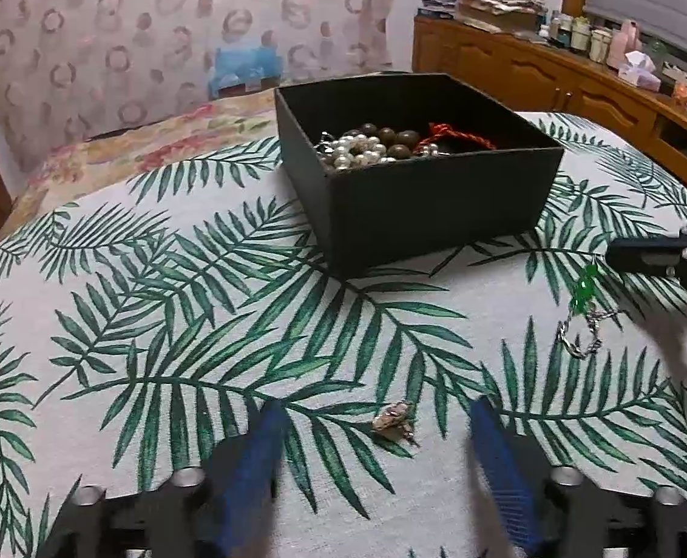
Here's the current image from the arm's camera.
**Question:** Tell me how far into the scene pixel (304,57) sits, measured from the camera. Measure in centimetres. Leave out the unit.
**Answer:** 176.1

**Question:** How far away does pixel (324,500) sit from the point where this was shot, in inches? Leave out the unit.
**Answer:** 4.2

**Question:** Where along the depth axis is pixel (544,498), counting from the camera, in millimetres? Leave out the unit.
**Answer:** 62

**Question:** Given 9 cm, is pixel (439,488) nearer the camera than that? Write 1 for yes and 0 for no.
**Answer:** 0

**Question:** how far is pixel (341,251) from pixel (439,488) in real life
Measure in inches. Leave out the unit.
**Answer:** 4.1

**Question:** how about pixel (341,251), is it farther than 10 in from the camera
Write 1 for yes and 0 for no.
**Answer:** 0

